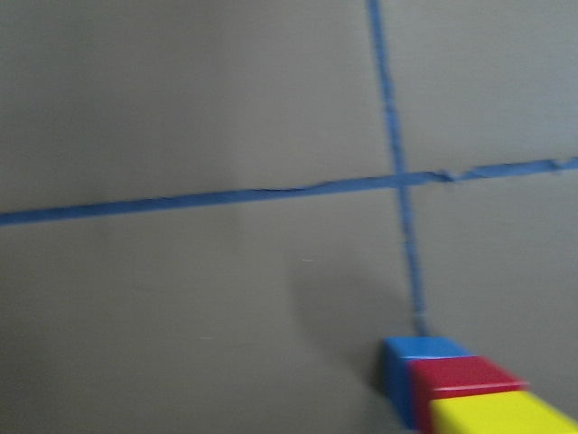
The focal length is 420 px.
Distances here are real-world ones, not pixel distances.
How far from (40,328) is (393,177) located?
29.9cm

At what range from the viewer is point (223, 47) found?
32.7cm

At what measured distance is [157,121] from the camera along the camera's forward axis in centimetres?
32.7

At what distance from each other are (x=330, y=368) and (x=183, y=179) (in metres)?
0.19

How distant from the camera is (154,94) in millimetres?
327

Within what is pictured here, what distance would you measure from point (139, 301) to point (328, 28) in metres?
0.26

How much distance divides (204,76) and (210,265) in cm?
14.7

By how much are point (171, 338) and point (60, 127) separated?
0.19 m

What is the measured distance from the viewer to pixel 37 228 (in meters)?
0.33

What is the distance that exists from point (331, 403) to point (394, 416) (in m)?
0.05

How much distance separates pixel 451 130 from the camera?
0.33 meters

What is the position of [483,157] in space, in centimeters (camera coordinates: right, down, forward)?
(15.2, -4.8, 32.8)

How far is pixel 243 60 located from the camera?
32.7cm

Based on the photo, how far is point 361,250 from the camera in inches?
12.87

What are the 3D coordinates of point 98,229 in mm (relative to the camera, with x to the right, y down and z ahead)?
(-148, 8, 326)

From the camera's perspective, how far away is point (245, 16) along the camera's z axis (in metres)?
0.33

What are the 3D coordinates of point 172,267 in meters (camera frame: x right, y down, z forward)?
(-0.090, 0.038, 0.326)

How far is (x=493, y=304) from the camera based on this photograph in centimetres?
32.7
